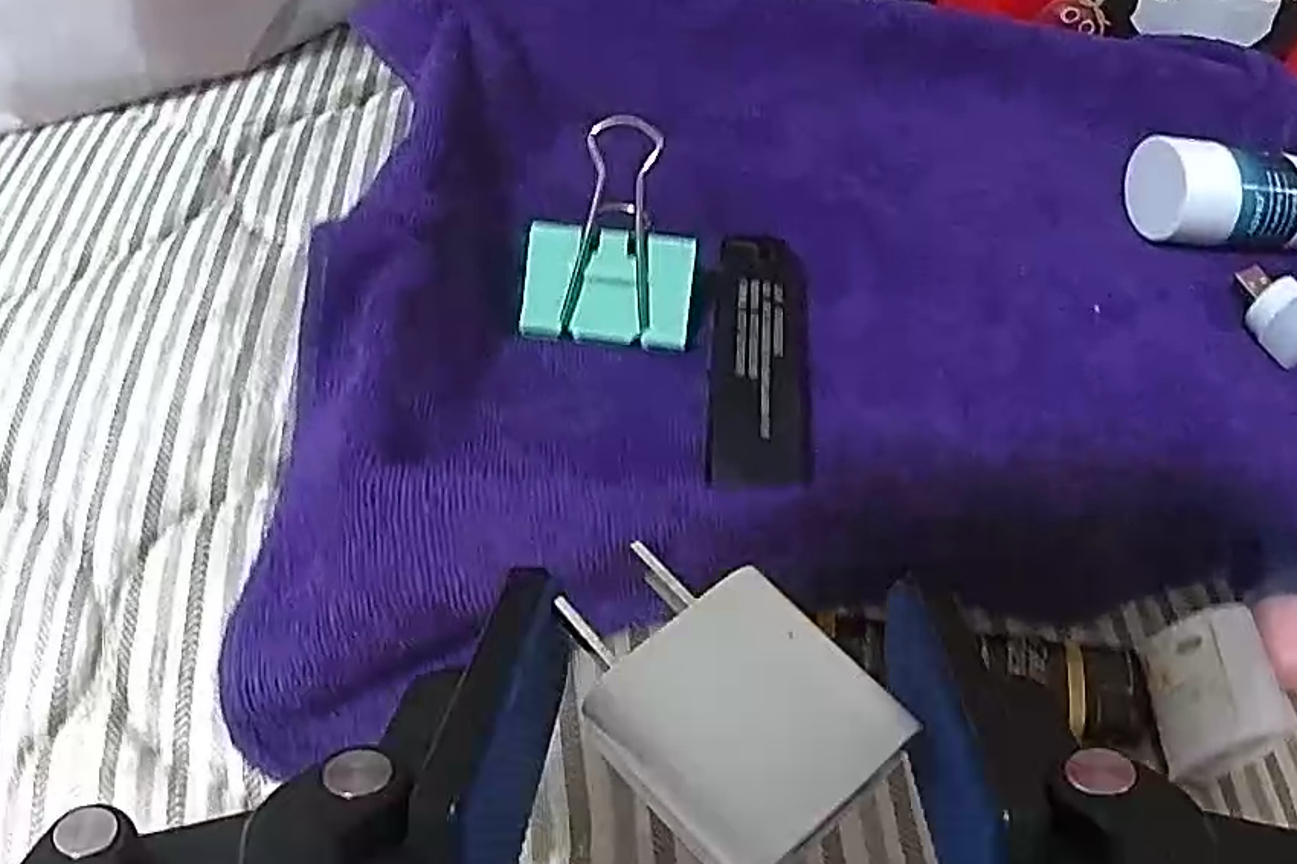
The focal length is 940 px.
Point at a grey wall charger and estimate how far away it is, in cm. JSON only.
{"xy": [754, 713], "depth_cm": 9.8}
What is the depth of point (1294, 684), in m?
0.18
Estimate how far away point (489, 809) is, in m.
0.08
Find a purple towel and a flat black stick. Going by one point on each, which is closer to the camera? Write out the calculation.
Purple towel: at (891, 209), depth: about 28.2 cm
Flat black stick: at (759, 359), depth: about 21.7 cm
Depths: 21.7 < 28.2
Answer: flat black stick
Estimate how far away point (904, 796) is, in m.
0.17
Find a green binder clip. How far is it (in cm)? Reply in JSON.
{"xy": [609, 286], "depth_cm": 22.5}
